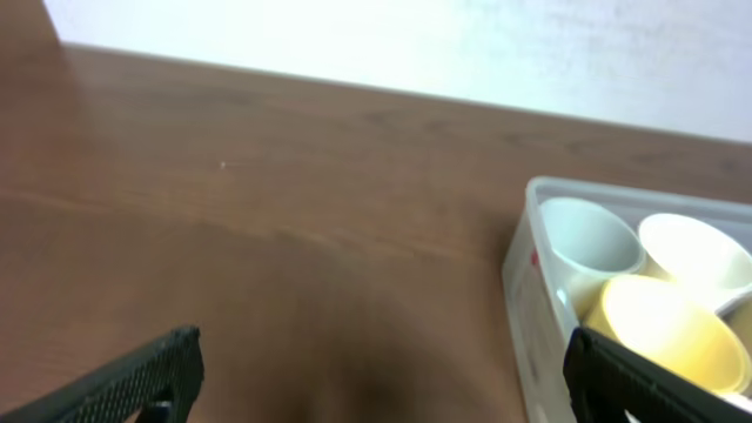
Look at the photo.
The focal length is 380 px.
Does the yellow cup near (x=646, y=316) appear on the right-hand side relative to the gripper?
Yes.
Work out how far the yellow cup near (x=646, y=316) is from the camera's viewpoint.
About 0.243 m.
